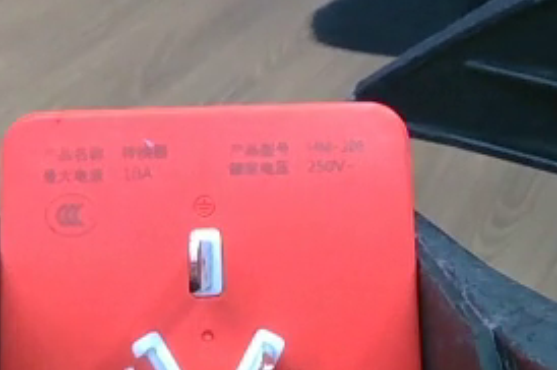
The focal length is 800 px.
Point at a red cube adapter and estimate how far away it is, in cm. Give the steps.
Pixel: (210, 326)
Edges: (0, 326), (418, 314)
Size in pixels = sqrt((418 - 0)^2 + (326 - 314)^2) = 418 px
True size: about 6.0 cm
Depth = focal length * true size / size in pixels = 800 * 6.0 / 418 = 11.5 cm
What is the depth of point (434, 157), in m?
0.56
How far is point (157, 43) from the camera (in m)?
0.65
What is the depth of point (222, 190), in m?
0.12
